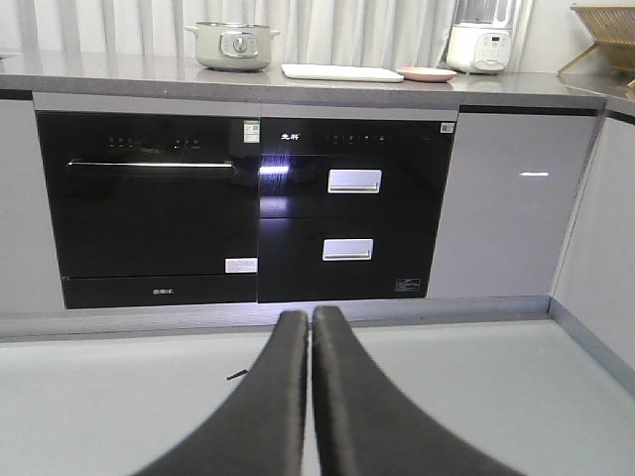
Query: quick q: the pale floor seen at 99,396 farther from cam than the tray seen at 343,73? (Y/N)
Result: N
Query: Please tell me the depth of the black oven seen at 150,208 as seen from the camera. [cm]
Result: 143.6 centimetres
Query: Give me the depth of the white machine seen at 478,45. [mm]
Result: 1809 millimetres
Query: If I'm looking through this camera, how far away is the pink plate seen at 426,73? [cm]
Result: 155.7 centimetres
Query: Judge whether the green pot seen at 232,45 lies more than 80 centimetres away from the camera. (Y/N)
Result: Y
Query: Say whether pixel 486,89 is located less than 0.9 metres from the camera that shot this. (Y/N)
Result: N
